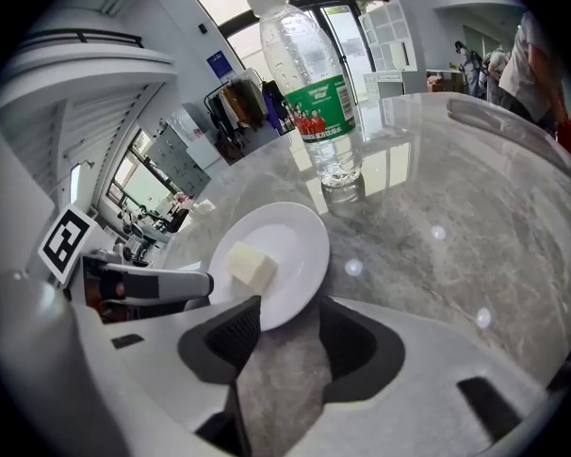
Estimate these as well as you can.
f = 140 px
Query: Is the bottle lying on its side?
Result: No, the bottle is standing upright.
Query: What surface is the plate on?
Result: A shiny gray marbled tabletop
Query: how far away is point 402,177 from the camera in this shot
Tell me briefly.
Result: Roughly 5.2 inches.
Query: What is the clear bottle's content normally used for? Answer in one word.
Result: Drinking
